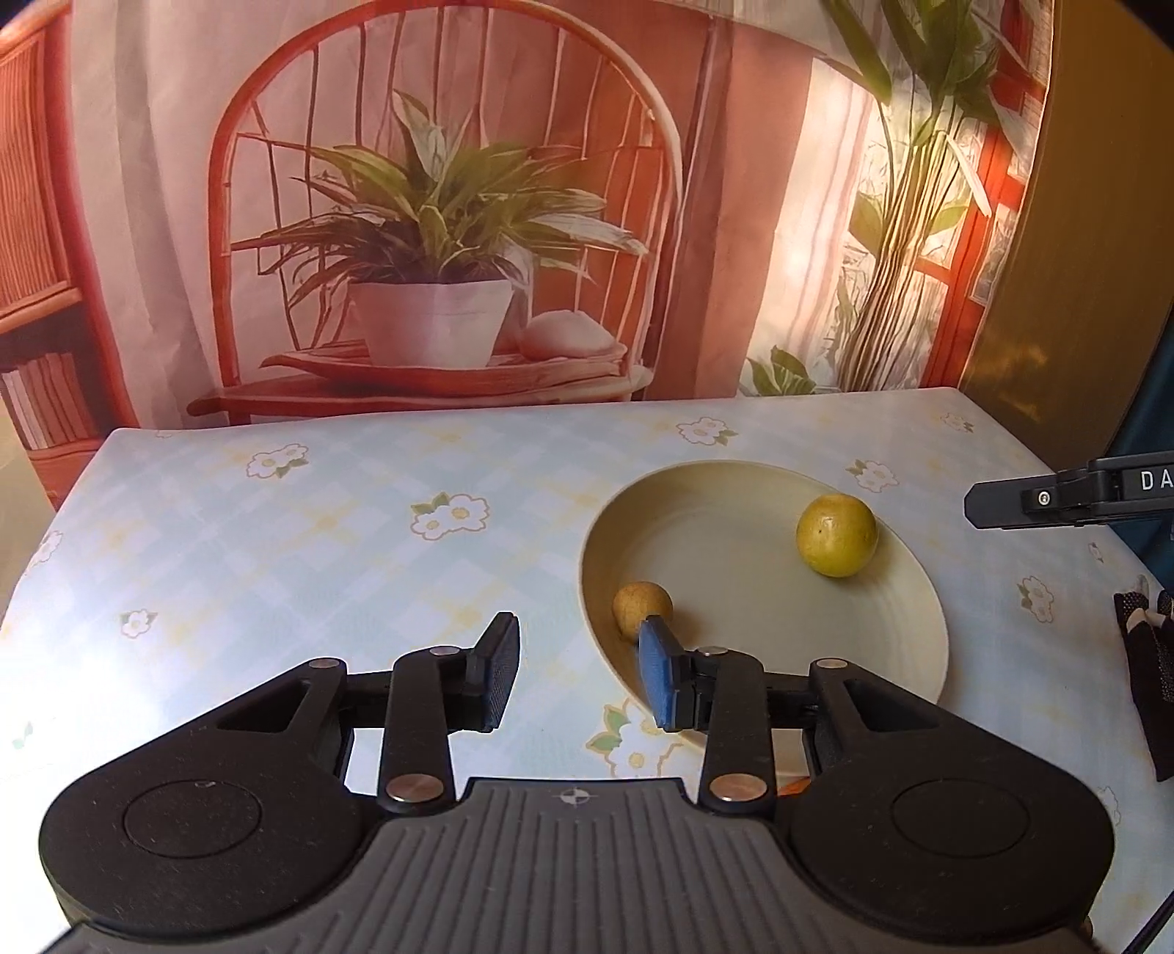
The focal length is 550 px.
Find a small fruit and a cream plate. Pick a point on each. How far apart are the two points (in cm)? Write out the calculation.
Small fruit: at (637, 601), depth ≈ 23.7 cm
Cream plate: at (706, 531), depth ≈ 30.7 cm
Offset in the image plane ≈ 5.4 cm
Depth offset = 30.7 − 23.7 = 7.0 cm
Distance = √(offset in the image plane² + depth offset²) = √(5.4² + 7.0²) = 8.8 cm
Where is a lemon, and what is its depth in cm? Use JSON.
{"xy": [837, 534], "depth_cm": 26.5}
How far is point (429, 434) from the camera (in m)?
0.37
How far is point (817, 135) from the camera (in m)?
0.40
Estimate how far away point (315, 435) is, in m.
0.36
